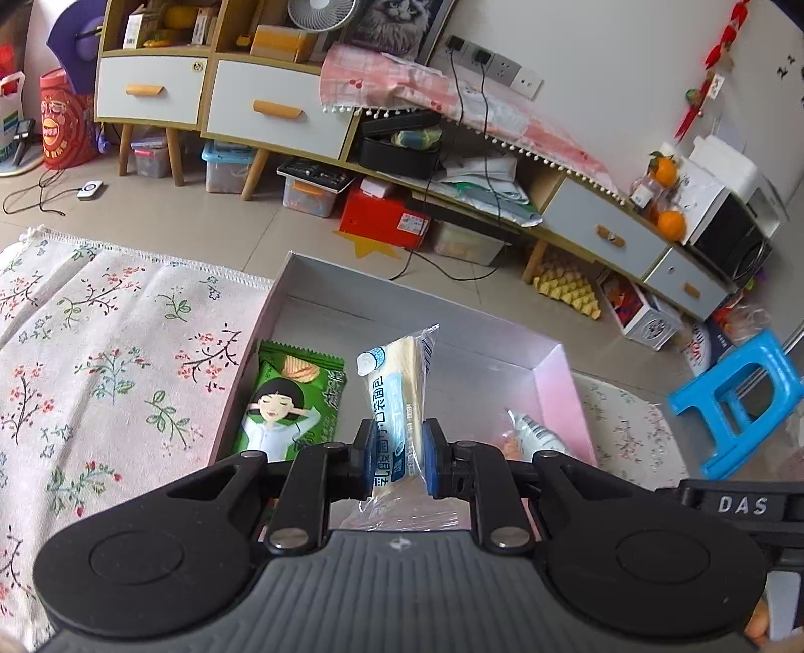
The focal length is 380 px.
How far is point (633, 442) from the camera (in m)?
0.34
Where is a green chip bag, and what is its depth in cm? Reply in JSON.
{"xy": [291, 402], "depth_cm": 18.6}
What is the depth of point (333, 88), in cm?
68.2
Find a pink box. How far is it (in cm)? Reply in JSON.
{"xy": [561, 387], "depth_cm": 30.3}
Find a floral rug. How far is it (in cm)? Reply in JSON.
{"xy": [100, 352], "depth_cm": 19.6}
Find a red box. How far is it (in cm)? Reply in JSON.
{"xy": [385, 220], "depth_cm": 94.5}
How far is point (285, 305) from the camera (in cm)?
27.6
